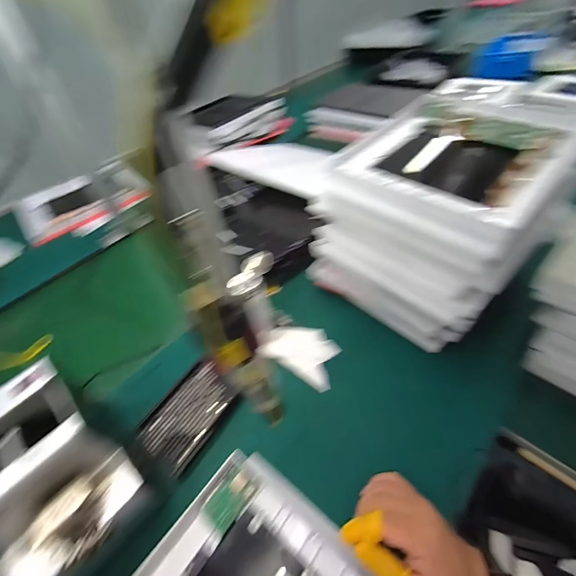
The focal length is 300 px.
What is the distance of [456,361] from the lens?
467 mm

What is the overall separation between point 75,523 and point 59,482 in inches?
1.65

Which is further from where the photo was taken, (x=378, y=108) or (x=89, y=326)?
(x=378, y=108)

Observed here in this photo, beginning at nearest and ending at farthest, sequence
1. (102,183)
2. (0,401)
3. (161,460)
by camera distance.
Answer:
(0,401)
(161,460)
(102,183)

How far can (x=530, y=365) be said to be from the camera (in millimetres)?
449

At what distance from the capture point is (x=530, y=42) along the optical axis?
1200 millimetres

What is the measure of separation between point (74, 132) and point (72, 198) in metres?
0.155

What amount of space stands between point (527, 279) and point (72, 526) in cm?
59.1

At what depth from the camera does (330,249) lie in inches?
19.61

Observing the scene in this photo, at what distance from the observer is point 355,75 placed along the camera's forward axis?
4.165 feet

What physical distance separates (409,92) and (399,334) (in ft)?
3.660

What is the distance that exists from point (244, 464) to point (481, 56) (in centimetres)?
177.2

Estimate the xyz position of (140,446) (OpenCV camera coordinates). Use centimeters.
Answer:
(-19.4, 20.8, 40.3)

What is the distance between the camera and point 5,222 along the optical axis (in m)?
0.845

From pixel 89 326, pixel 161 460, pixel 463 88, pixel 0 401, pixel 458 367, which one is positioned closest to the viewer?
pixel 0 401

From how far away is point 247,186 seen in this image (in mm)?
799

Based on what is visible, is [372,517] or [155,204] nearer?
[372,517]

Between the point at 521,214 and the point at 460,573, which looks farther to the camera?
the point at 521,214

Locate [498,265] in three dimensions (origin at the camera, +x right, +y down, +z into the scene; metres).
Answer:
(0.236, -0.026, 0.336)

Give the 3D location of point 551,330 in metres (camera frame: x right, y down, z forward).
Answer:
(0.353, 0.056, 0.401)

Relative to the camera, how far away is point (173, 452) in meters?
0.405

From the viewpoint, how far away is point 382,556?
27.5 centimetres

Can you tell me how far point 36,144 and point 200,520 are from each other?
31.81 inches
